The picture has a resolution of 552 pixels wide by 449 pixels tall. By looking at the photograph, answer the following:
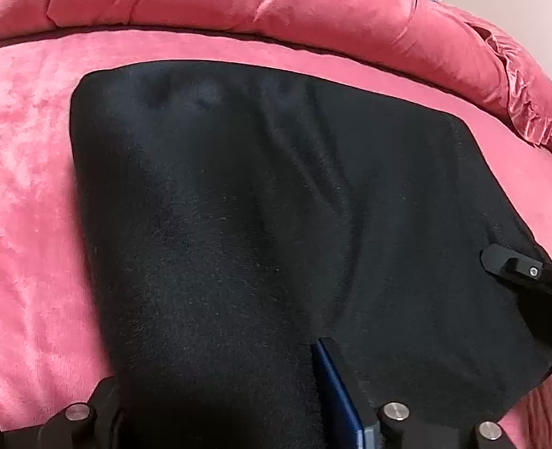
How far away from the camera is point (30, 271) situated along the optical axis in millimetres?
143

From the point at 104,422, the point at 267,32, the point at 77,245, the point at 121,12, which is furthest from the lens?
the point at 267,32

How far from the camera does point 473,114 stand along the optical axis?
2.083 ft

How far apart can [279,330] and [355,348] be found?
0.149 ft

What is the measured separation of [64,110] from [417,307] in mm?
303

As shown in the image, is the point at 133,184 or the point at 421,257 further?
the point at 421,257

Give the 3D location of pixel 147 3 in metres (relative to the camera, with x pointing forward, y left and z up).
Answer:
(0.390, 0.172, 0.326)

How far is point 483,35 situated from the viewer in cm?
70.7

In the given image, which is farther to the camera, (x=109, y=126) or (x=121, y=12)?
(x=121, y=12)

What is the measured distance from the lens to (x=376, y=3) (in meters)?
0.503

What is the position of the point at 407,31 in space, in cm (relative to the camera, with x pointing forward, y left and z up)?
(54.0, -25.9, 36.9)

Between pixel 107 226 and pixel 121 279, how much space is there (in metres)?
0.022

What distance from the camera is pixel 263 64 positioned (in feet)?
1.356

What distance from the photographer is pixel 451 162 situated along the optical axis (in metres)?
0.215

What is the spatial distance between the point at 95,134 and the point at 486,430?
17.4cm

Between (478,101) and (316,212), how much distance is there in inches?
31.53

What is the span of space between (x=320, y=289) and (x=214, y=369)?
62 mm

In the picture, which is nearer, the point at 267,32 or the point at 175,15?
the point at 175,15

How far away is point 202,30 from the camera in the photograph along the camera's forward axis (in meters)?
0.472

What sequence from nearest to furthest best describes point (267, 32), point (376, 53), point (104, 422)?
point (104, 422) < point (267, 32) < point (376, 53)

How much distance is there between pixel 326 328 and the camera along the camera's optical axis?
0.423 ft

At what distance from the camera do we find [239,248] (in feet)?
0.388

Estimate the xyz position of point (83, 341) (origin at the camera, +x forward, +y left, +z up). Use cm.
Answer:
(12.9, 8.7, -5.2)
